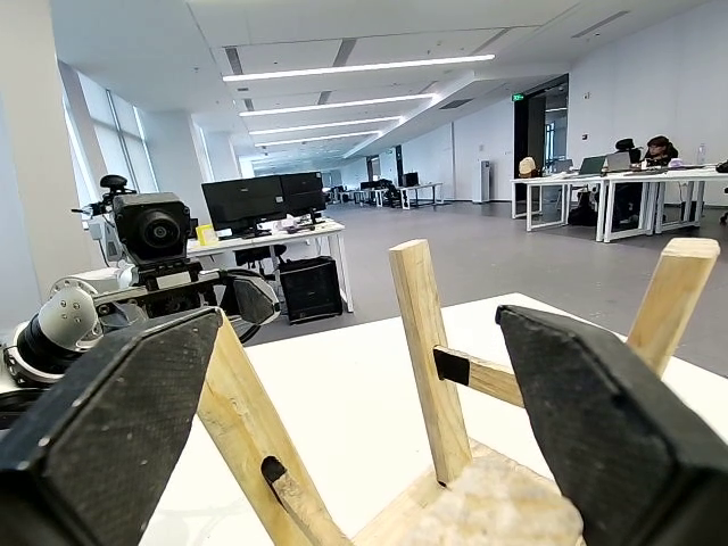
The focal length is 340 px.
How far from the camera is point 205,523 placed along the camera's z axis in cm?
33.0

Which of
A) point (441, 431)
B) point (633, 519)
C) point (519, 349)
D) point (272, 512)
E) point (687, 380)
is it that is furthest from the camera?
point (687, 380)

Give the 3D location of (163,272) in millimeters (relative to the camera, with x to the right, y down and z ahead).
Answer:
(-149, -17, 263)

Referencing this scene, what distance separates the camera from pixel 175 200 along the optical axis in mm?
278

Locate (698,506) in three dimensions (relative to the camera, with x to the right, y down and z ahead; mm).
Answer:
(46, 29, 46)

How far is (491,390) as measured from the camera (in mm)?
221

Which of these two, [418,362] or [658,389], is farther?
[418,362]

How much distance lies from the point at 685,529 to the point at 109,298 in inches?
12.75

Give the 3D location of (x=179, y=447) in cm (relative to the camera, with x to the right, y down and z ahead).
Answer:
(-4.1, 3.5, 8.0)

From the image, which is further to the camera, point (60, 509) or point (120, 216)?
point (120, 216)

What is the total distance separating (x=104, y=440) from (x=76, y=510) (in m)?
0.011

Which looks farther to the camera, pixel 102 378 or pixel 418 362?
pixel 418 362

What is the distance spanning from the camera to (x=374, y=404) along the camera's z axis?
1.576ft

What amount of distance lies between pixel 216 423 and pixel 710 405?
0.504m

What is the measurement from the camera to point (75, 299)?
285 millimetres

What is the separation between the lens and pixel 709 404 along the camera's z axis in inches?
14.90

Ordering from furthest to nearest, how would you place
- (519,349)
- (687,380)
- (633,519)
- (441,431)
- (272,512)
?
(687,380)
(441,431)
(272,512)
(519,349)
(633,519)

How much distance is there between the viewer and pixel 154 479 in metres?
0.069

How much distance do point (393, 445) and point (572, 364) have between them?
37.1 centimetres

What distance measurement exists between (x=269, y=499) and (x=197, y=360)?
0.144 meters

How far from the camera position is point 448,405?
260 mm

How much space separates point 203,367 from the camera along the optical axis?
0.282ft

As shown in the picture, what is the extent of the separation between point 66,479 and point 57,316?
0.312 metres
